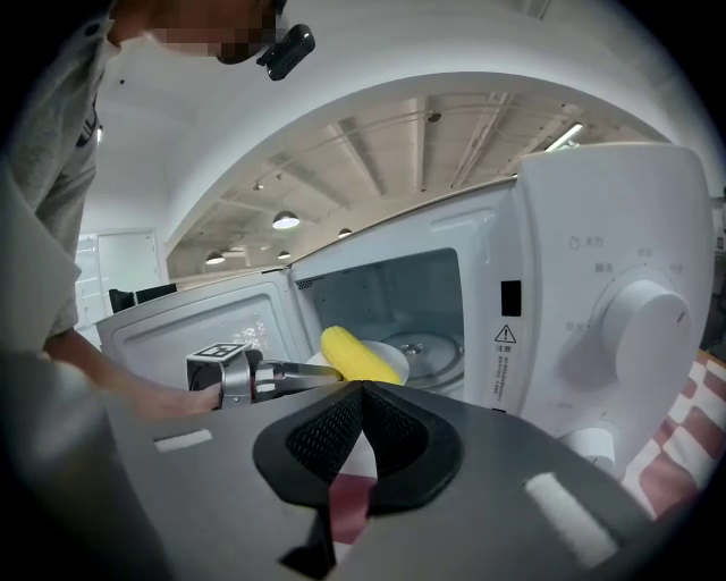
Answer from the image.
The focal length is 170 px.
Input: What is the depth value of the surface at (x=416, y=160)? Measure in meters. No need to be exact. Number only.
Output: 3.39
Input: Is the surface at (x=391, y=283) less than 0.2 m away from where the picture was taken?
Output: No.
